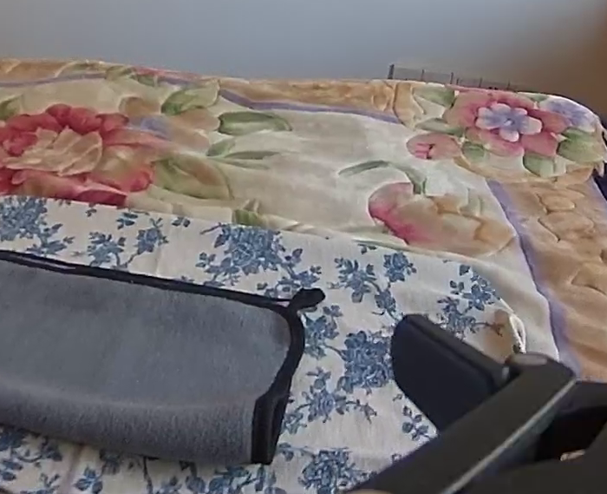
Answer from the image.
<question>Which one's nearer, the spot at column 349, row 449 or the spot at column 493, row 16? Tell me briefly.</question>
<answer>The spot at column 349, row 449, by the look of it.</answer>
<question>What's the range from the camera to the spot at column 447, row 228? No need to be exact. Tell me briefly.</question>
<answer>Around 69 centimetres.</answer>
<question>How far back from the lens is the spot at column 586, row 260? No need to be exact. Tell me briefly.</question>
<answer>The camera is 67 centimetres from the spot at column 586, row 260.</answer>
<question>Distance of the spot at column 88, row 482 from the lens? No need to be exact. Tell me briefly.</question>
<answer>Depth: 34 centimetres.</answer>
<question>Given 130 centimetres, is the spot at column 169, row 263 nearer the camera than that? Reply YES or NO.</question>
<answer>YES</answer>
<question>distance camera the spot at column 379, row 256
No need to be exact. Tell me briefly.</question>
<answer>Around 59 centimetres.</answer>
